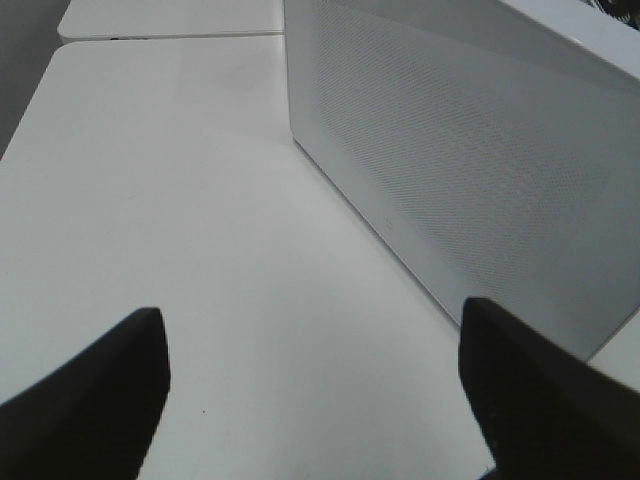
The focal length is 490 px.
### Guess how far the spot at (319, 381) is from the lens.
A. 7 cm B. 37 cm C. 21 cm D. 12 cm
B.

### The spot at (88, 59) — depth?
A. 95 cm B. 66 cm
B.

### Please compare the spot at (465, 60) and the spot at (267, 31) and say which is nearer to the camera.
A. the spot at (267, 31) B. the spot at (465, 60)
B.

### What's the range from the camera to the spot at (547, 198)?
A. 15 cm B. 25 cm C. 9 cm
B.

### i need the depth for the spot at (244, 68)
A. 224 cm B. 64 cm C. 418 cm D. 120 cm
B.

